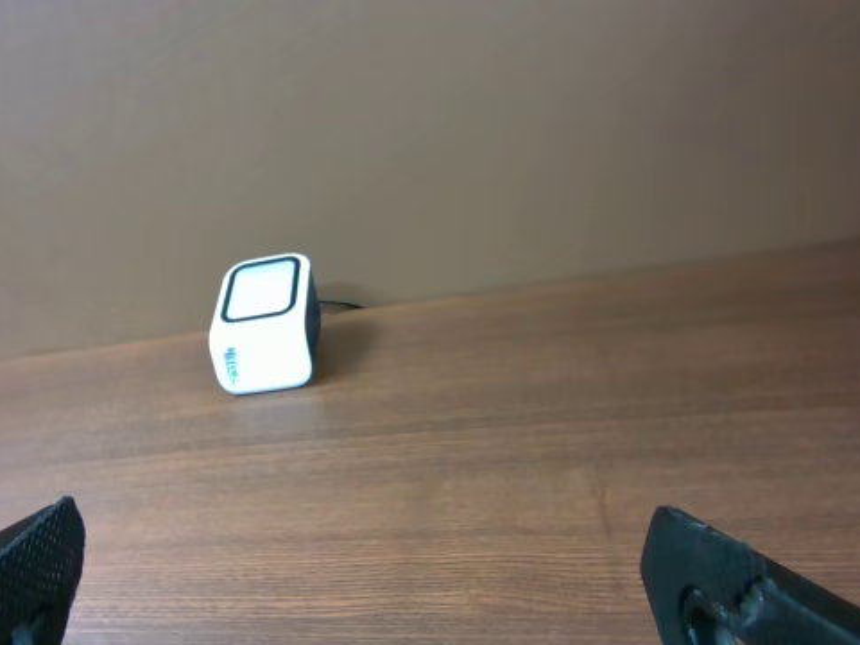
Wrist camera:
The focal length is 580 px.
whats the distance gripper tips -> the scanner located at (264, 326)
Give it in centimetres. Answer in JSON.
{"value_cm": 41.6}
